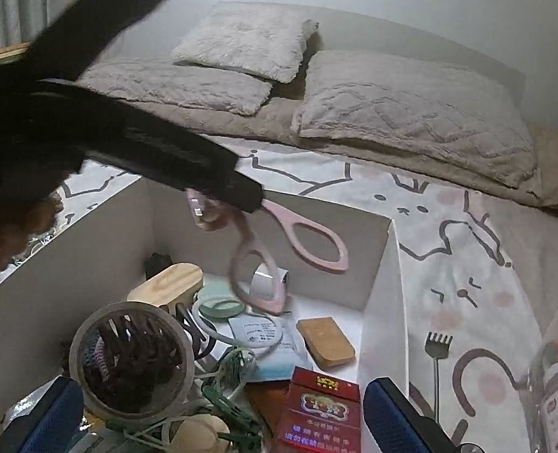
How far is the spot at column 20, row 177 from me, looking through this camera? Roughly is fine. about 9 cm
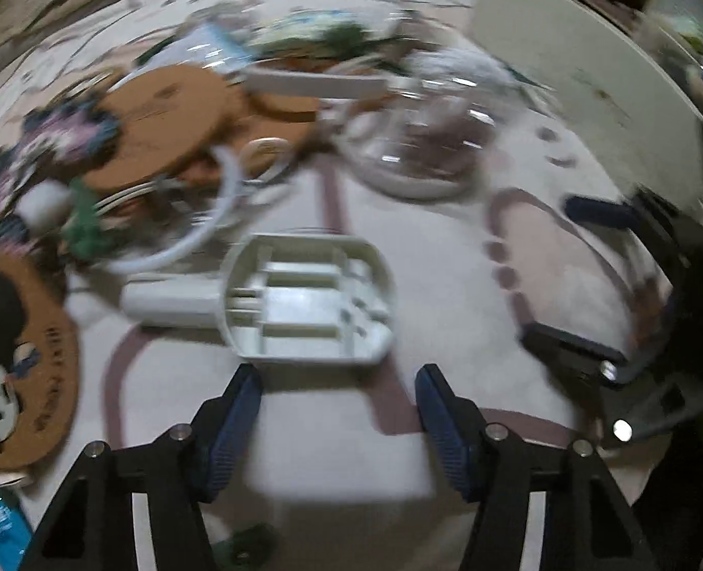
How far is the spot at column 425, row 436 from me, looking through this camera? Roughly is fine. about 12 cm
